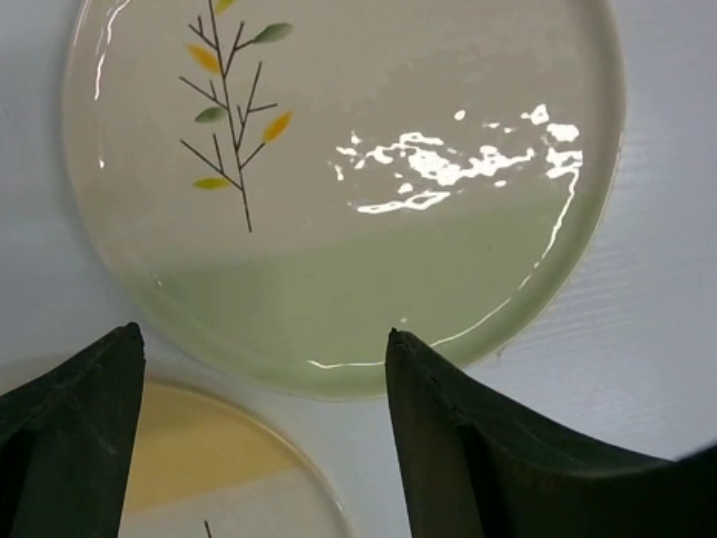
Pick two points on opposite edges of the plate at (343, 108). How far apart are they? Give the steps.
Actual size ≈ 21.6 cm
Edges: (65, 147), (619, 147)
Size in pixels = 619 - 65 = 554 px
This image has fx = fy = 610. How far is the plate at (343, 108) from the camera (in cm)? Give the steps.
Distance from the camera = focal length × actual size / size in pixels = 610 × 21.6 / 554 = 23.8 cm
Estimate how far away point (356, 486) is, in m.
0.26
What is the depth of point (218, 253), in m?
0.23
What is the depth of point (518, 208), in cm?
24.4
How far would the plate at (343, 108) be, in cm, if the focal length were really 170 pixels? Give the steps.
Distance from the camera = focal length × actual size / size in pixels = 170 × 21.6 / 554 = 6.6 cm
